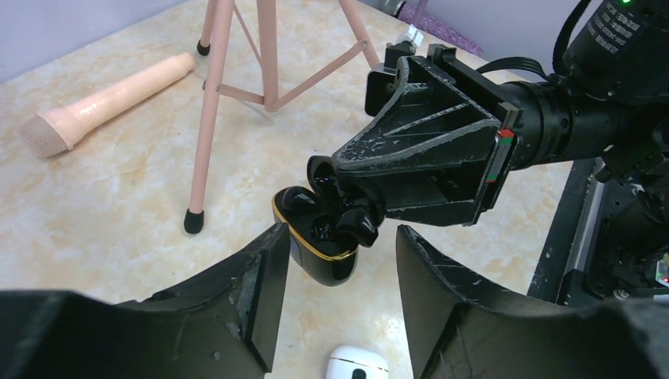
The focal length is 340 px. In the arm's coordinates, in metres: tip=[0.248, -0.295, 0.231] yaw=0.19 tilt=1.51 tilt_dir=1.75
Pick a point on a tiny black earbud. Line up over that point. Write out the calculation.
Tiny black earbud: pixel (356, 225)
Where the gripper would land: (340, 233)
Offset right in the image: about 0.006 m
Offset up in the image: about 0.000 m
Image right, in the arm's axes = (cos(yaw), sin(yaw)) = (cos(0.19), sin(0.19)) = (0.982, 0.189)
Image up, in the arm's axes = (-sin(yaw), cos(yaw)) = (-0.189, 0.982)
Move = offset right * image right + offset up * image up = 0.006 * (0.982, 0.189) + 0.000 * (-0.189, 0.982) = (0.006, 0.001) m
New position = tip + move = (0.248, -0.295) + (0.006, 0.001) = (0.254, -0.294) m
Distance to move = sqrt(0.006^2 + 0.001^2) = 0.006 m
Lined up already (within 0.02 m)? 0.006 < 0.02, so yes
